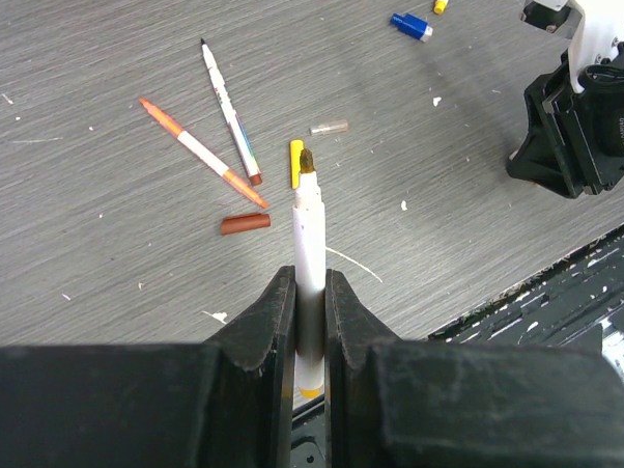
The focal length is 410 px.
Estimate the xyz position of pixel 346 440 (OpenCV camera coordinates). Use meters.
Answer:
(0.005, 0.032, 0.063)

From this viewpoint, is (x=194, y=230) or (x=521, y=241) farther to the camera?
(x=521, y=241)

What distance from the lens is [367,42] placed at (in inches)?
14.77

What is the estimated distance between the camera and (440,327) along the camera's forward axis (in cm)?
37.1

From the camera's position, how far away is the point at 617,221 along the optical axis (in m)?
0.408

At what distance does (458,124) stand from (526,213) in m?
0.109

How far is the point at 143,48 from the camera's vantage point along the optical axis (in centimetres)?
34.2

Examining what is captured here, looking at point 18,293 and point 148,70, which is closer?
point 18,293

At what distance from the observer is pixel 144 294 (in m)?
0.331

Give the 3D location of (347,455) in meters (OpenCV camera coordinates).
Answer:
(0.006, 0.035, 0.065)

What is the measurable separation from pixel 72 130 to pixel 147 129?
0.196 feet

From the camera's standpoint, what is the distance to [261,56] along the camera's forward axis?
358 millimetres

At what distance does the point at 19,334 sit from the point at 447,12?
472mm

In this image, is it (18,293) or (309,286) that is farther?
(18,293)

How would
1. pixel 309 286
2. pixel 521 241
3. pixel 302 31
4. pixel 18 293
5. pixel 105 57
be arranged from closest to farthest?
pixel 309 286 < pixel 18 293 < pixel 105 57 < pixel 302 31 < pixel 521 241

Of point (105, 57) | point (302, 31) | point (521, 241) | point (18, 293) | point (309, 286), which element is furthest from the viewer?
point (521, 241)

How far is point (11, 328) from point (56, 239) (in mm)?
76

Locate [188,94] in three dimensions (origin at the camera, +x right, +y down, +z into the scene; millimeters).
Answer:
(-106, -119, 346)

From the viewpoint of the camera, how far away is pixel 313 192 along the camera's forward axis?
4.32 inches

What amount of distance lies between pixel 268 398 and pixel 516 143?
0.402 meters

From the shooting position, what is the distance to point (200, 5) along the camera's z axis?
0.352 m

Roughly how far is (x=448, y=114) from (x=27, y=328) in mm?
406

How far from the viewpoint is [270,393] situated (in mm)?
72
